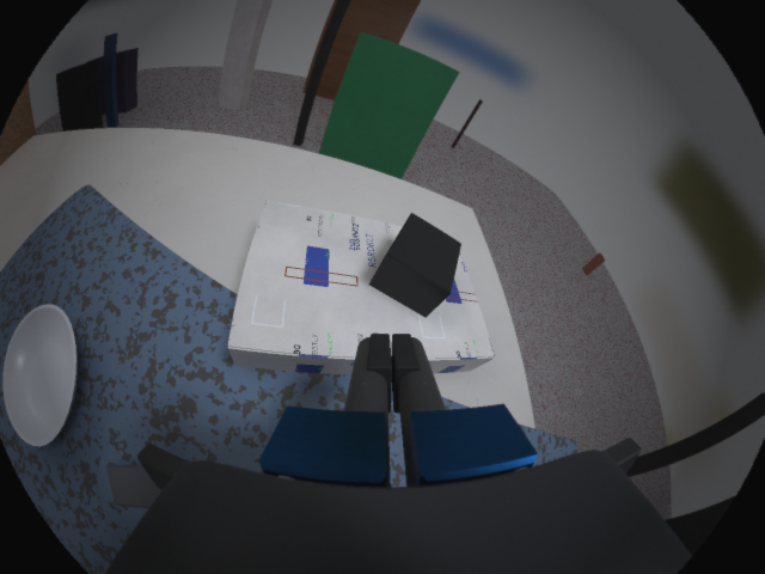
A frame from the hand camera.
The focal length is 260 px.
> Is the block at (418, 267) to your left, gripper-wise? Return a boolean.
False
> what's the side-to-side gap from the fingers to the book
Left 34 millimetres
> Please tell me the depth of the block at (418, 267) as seen from the camera.
157 millimetres
> my fingertips and the point at (183, 364): how far apart?
136 millimetres
> Find the gripper displacement, left-right and up-down in the camera view, that aligns it with the point at (398, 440).
Right 8 millimetres, down 85 millimetres
> Hey, is the point at (522, 417) within 80 millimetres of your fingertips right now? Return a boolean.
False
